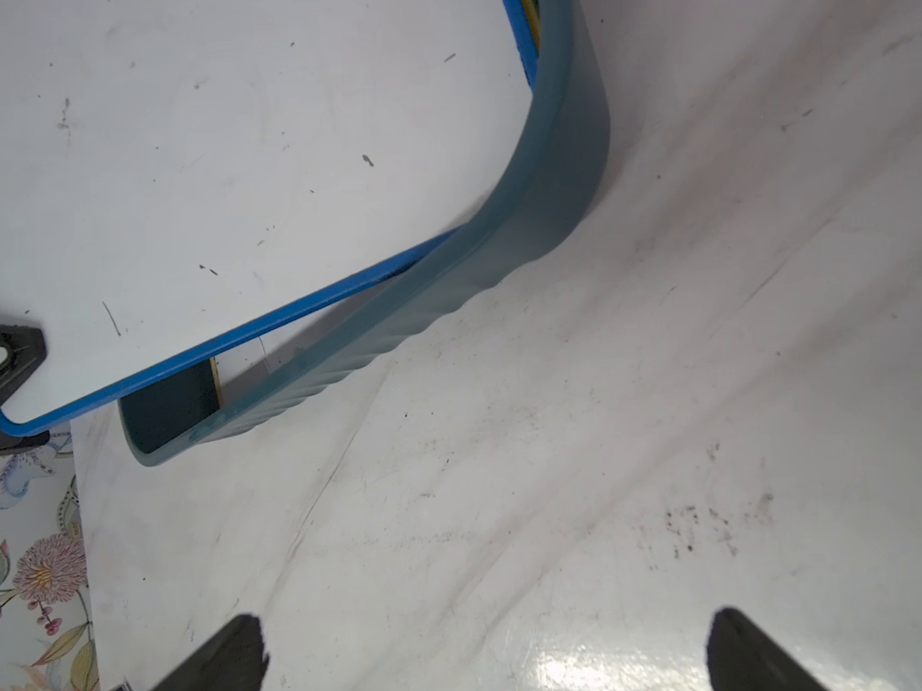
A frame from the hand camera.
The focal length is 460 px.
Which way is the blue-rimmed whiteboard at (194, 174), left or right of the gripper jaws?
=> left
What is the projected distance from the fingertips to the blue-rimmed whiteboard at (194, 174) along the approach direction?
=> about 15.1 centimeters
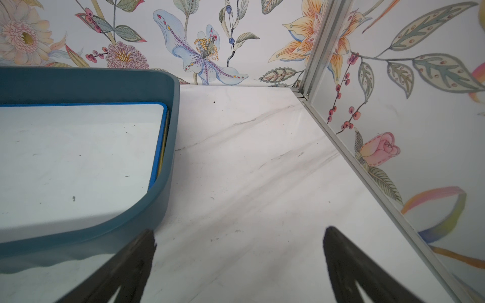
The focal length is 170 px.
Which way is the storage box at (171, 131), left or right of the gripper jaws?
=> left
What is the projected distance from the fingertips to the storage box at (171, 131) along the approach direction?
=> about 10.4 centimeters
